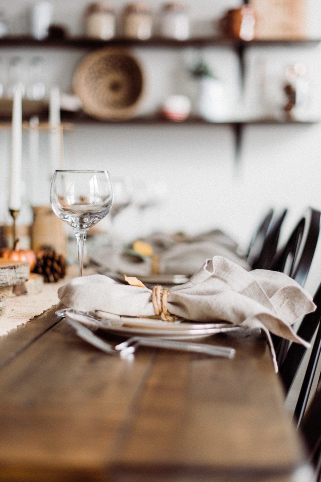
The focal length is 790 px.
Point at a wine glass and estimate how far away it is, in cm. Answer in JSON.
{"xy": [81, 201], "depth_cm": 125.4}
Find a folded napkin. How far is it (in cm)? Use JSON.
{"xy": [202, 298], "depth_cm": 110.8}
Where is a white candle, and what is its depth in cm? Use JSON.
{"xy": [16, 151], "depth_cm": 158.0}
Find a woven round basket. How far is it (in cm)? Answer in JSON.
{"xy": [108, 84], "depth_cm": 342.8}
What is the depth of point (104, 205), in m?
1.271
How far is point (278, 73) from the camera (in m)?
3.467
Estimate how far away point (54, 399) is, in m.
0.925
